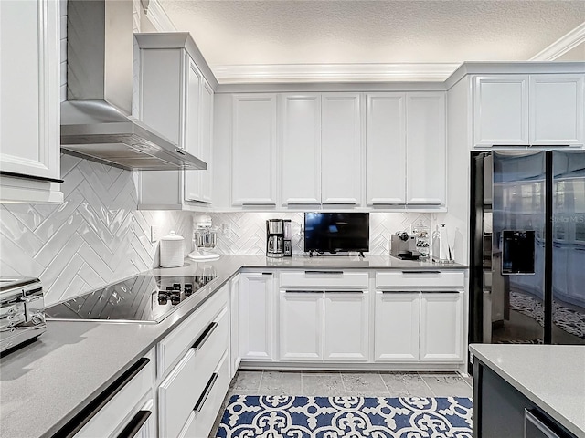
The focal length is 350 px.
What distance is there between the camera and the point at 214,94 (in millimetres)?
3297

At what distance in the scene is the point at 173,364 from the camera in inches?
55.4

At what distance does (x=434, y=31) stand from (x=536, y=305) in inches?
92.9

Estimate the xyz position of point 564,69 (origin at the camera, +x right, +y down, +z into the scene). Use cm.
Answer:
(226, -124, 288)

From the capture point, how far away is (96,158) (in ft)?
6.24

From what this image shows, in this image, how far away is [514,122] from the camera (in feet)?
9.55

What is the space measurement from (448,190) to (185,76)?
247 cm

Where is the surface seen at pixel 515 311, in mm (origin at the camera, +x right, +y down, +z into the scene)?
(1735, 720, 2695)

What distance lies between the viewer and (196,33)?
9.64 ft

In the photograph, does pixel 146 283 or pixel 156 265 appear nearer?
pixel 146 283

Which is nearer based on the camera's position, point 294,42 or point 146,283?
point 146,283

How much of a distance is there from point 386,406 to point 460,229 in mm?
1557

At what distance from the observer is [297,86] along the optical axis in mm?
3271

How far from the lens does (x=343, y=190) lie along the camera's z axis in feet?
10.8

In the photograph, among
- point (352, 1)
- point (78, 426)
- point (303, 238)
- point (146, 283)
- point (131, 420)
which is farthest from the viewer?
point (303, 238)

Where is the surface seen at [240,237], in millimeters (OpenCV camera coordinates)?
(-544, 197, 3658)

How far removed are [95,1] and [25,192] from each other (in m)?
1.09

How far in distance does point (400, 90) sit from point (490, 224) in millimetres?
1476

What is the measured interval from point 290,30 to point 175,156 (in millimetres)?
1737

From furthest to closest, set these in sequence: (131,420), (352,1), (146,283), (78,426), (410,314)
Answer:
1. (410,314)
2. (352,1)
3. (146,283)
4. (131,420)
5. (78,426)

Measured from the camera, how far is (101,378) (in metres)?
0.89

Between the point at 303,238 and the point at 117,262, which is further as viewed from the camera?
the point at 303,238

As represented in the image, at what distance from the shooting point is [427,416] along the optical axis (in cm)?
235
